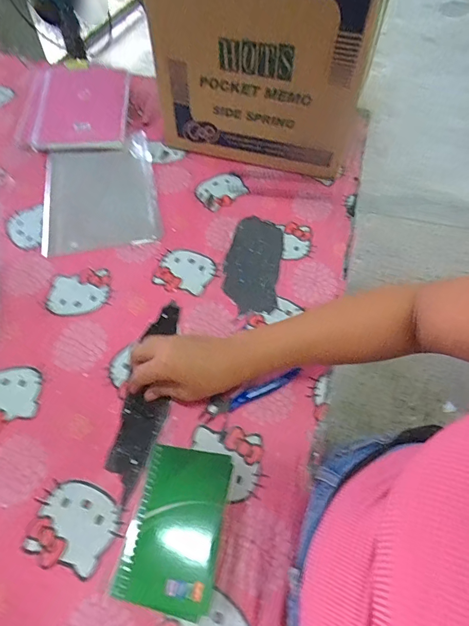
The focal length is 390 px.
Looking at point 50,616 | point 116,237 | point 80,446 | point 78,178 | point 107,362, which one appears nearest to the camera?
point 50,616

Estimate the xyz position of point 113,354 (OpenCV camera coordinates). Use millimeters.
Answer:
(-145, 50, 470)

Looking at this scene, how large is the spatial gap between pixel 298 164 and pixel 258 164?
0.066 metres

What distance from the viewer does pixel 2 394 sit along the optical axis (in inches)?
17.35

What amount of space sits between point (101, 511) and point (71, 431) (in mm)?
90

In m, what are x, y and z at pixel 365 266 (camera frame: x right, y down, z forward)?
(0.559, -0.198, 1.659)

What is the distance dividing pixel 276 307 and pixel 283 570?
0.934ft

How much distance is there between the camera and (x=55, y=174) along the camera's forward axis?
650 millimetres

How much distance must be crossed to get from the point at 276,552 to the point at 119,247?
0.424 meters

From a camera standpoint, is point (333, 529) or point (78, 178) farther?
point (78, 178)

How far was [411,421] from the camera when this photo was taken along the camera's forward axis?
1.318m

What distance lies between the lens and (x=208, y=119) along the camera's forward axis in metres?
0.616

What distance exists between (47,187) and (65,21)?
1435 mm

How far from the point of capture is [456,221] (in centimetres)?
180.6

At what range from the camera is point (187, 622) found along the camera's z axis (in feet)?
1.090

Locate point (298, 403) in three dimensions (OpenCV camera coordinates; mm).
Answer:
(71, 101, 434)

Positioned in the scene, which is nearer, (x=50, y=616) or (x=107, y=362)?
(x=50, y=616)

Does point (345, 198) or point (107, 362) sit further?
point (345, 198)

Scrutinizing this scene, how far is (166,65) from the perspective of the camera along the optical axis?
22.50 inches

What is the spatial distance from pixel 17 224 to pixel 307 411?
19.60 inches

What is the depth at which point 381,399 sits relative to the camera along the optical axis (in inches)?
52.86

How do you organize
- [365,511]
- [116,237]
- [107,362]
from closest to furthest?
[365,511] < [107,362] < [116,237]

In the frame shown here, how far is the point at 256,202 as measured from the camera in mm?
609
